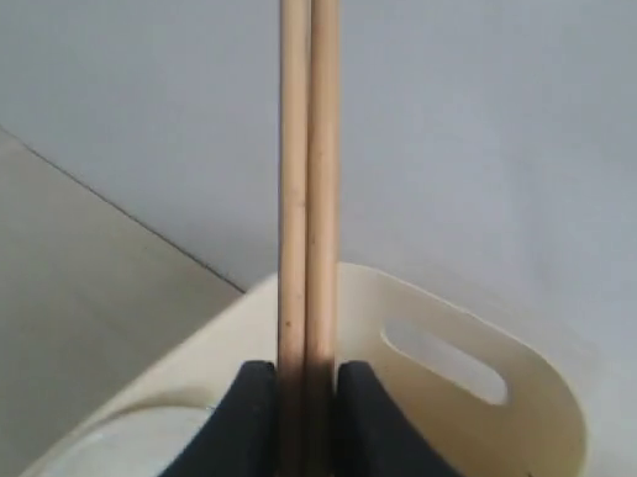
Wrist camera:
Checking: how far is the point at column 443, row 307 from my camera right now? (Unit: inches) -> 12.7 in.
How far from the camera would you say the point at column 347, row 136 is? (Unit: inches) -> 13.6 in.
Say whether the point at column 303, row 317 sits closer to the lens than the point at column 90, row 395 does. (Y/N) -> Y.
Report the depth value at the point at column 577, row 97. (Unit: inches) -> 9.6 in.
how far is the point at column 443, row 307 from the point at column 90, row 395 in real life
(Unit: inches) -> 11.3 in.
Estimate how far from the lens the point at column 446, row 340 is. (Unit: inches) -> 12.9 in.
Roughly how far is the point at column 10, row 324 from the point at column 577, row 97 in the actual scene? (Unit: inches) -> 18.9 in.
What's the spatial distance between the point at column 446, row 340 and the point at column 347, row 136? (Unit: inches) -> 5.0 in.
